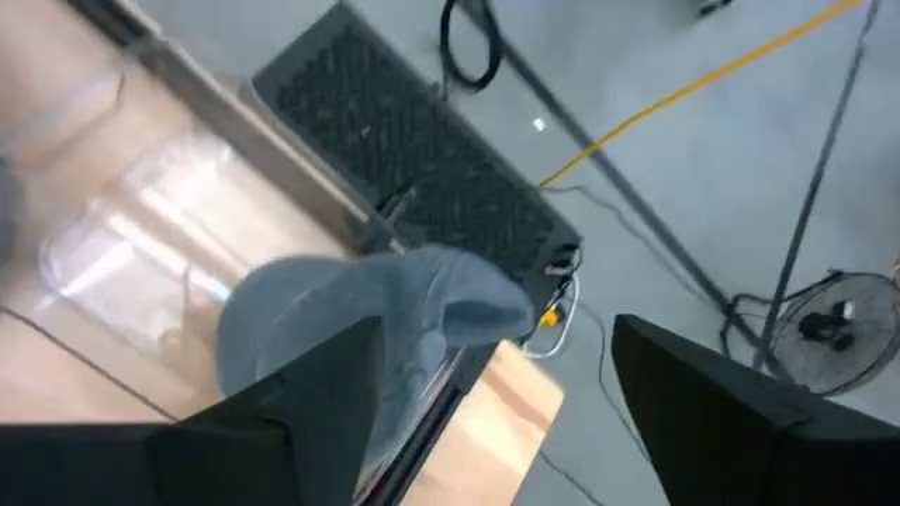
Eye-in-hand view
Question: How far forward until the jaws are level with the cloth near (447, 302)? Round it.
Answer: 8 cm

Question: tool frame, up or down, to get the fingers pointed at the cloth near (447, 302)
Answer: down

